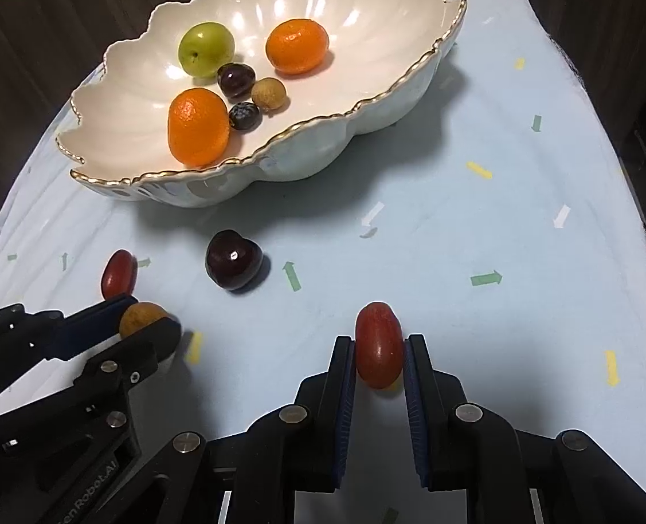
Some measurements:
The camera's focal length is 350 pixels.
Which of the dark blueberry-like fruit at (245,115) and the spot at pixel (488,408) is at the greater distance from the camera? The dark blueberry-like fruit at (245,115)
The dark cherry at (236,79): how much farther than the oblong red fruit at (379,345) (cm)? Approximately 11.0 cm
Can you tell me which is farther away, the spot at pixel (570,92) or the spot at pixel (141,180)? The spot at pixel (570,92)
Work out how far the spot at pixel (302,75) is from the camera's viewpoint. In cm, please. Approximately 23.4 cm
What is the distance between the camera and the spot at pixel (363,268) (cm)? Approximately 16.3 cm
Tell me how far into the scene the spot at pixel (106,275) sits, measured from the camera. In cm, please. Approximately 18.4 cm
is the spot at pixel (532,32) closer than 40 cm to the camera Yep
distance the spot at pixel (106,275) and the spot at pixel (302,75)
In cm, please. Approximately 18.9 cm
